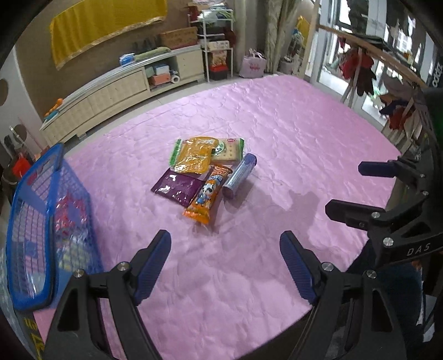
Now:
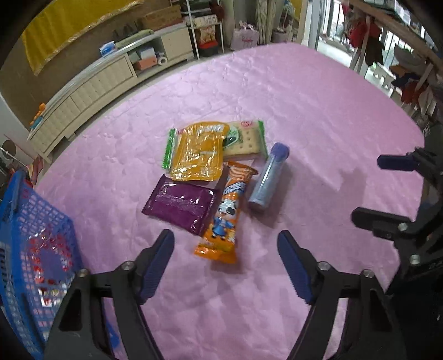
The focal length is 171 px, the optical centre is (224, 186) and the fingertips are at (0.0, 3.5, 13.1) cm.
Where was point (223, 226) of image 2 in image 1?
[203, 198]
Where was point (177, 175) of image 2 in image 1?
[179, 169]
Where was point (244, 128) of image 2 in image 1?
[228, 143]
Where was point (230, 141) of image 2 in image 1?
[217, 151]
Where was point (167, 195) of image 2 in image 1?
[169, 182]
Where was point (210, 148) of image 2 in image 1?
[203, 154]
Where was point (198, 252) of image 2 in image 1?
[185, 213]
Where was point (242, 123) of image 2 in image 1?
[228, 140]
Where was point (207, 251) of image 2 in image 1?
[191, 213]
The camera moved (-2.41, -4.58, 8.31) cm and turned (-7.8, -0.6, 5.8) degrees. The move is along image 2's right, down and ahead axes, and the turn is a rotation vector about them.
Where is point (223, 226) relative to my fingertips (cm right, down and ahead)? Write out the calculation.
In image 1: (203, 198)
Lens distortion: small
Corrected for the turn = (203, 198) rotated by (7.8, 0.6, -5.8) degrees = (205, 177)
Disparity in y = 177 - 226 = -49 px
Pixels from centre = 177 - 186 = -9 px
Depth = (focal length * move down - pixels from centre * move ahead) / disparity = (171 * (-4.58) - (-9) * 8.31) / (-49) = (-783.18 - (-74.79)) / (-49) = -708.39 / (-49) = 14.5 cm
Right of the camera = (x - centre x) * depth / focal length = (223 - 224) * 14.5 / 171 = -0.1 cm
Down from the camera = (y - centre y) * depth / focal length = (226 - 186) * 14.5 / 171 = 3.4 cm
Offset = (right, down, depth) - fingertips = (-0.1, 3.4, 14.5) - (0.0, 3.5, 13.1) = (-0.1, -0.1, 1.4) cm
Would the fingertips close on that exact spot? maybe
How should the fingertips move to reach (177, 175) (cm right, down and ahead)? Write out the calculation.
In image 1: (179, 169)
Lens distortion: small
Corrected for the turn = (179, 169) rotated by (7.8, 0.6, -5.8) degrees = (177, 150)
Disparity in y = 150 - 175 = -25 px
Pixels from centre = 150 - 186 = -36 px
Depth = (focal length * move down - pixels from centre * move ahead) / disparity = (171 * (-4.58) - (-36) * 8.31) / (-25) = (-783.18 - (-299.16)) / (-25) = -484.02 / (-25) = 19.4 cm
Right of the camera = (x - centre x) * depth / focal length = (177 - 224) * 19.4 / 171 = -5.3 cm
Down from the camera = (y - centre y) * depth / focal length = (175 - 186) * 19.4 / 171 = -1.2 cm
Offset = (right, down, depth) - fingertips = (-5.3, -1.2, 19.4) - (0.0, 3.5, 13.1) = (-5.3, -4.7, 6.3) cm
Would the fingertips close on that exact spot? no
